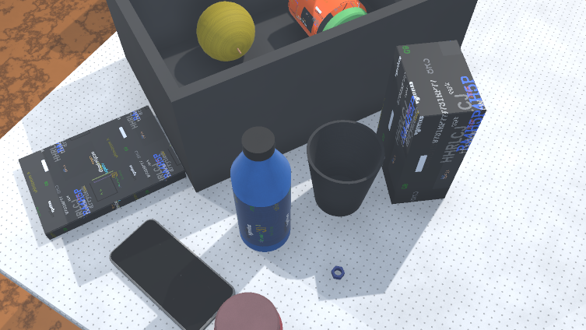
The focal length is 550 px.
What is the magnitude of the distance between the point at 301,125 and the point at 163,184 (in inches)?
7.22

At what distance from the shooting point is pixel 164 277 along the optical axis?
0.593 meters

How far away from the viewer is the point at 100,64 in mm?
780

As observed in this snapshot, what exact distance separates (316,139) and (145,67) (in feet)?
0.669

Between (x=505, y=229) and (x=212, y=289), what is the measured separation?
0.341 meters

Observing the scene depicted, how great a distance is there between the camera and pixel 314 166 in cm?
57.2

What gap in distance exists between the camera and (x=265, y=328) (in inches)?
18.80

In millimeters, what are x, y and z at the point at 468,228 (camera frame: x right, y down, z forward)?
(202, 73, 640)

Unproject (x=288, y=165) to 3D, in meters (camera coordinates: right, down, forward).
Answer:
(-0.005, 0.000, 0.534)

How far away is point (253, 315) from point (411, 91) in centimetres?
25.9

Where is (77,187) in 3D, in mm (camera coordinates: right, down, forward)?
(-259, 27, 649)

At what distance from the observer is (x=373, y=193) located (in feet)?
2.180

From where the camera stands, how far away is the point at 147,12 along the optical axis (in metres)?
0.733

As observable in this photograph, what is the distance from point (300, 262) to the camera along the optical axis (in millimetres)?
614

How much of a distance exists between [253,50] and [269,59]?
248 mm

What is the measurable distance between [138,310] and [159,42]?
390mm

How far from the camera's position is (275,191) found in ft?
1.703

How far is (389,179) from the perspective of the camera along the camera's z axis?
65.3 cm
